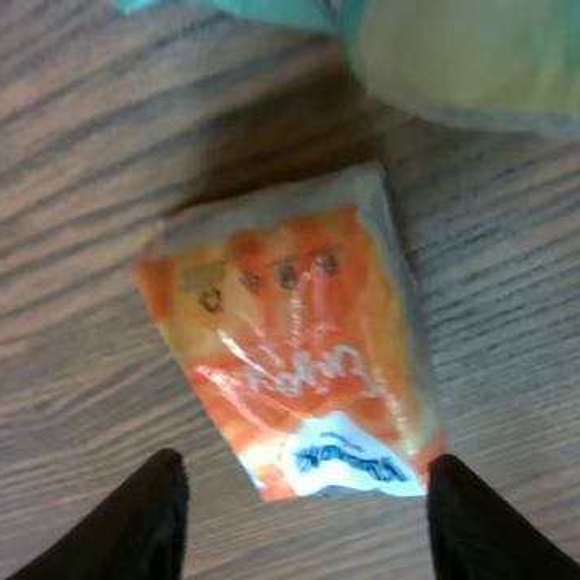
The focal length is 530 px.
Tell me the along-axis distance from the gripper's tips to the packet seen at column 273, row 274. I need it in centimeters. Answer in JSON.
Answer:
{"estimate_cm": 1.5}
